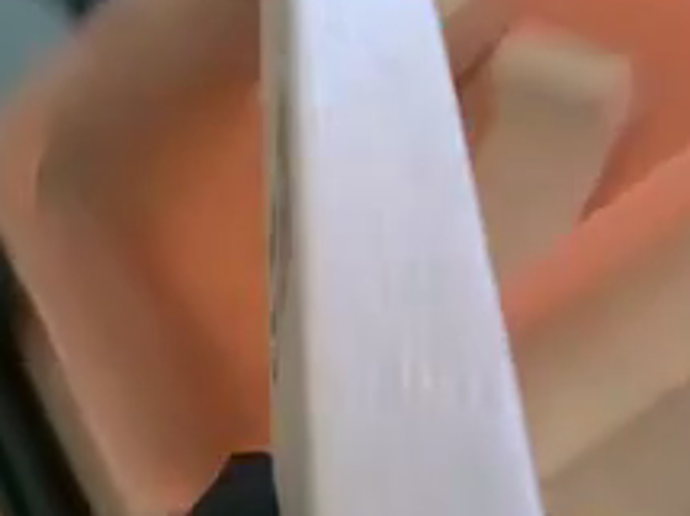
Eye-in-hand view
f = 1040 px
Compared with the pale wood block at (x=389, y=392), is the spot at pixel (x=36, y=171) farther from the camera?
yes
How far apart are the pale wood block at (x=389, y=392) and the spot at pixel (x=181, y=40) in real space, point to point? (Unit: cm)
approximately 24.5 centimetres
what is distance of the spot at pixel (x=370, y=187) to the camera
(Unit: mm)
approximately 83 millimetres
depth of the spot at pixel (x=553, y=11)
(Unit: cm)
approximately 29.8 centimetres
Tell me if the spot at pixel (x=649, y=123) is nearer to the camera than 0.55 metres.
yes
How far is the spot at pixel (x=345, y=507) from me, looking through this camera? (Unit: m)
approximately 0.062 metres
